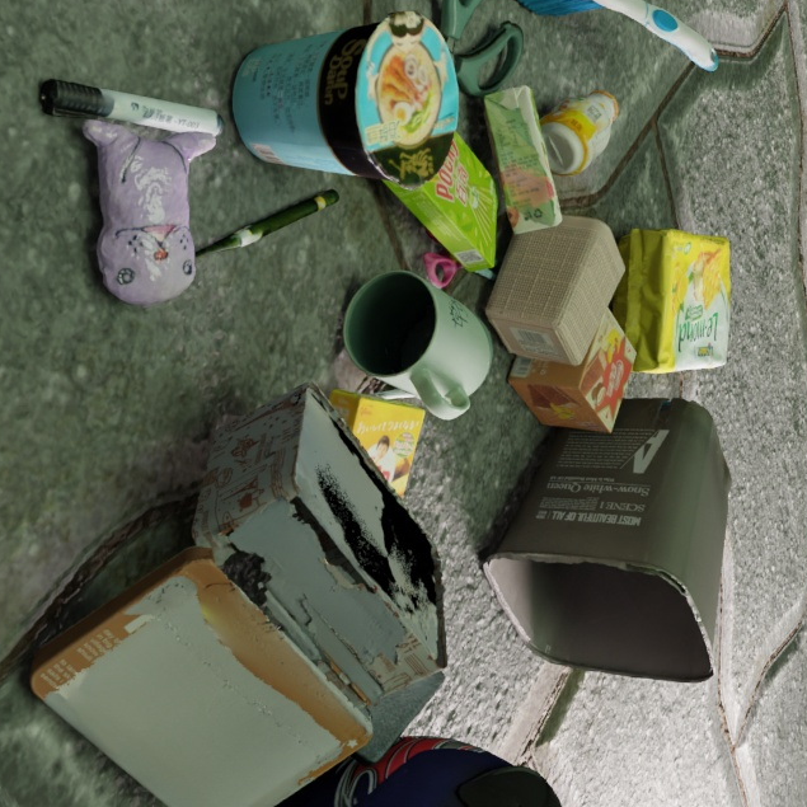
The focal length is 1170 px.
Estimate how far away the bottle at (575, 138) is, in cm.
110.9
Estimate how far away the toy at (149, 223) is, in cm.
68.7
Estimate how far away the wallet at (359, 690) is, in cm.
82.8
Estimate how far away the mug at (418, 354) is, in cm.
89.4
